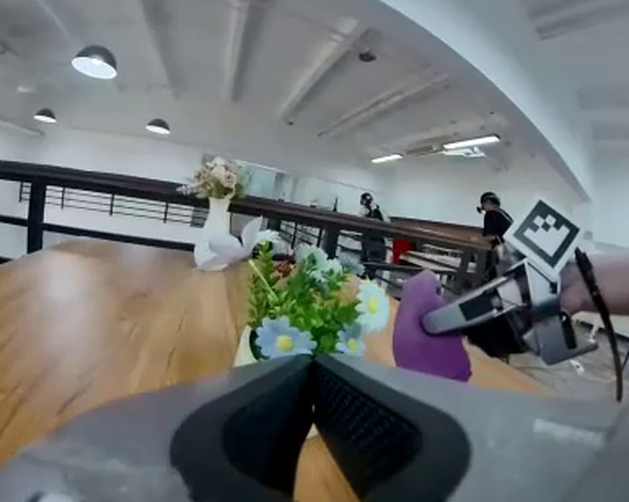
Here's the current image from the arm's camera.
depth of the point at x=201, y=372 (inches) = 10.9
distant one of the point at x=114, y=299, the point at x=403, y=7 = point at x=403, y=7
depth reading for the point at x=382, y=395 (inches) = 3.0
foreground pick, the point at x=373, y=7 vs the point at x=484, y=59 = point at x=373, y=7
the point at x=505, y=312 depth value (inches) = 8.2
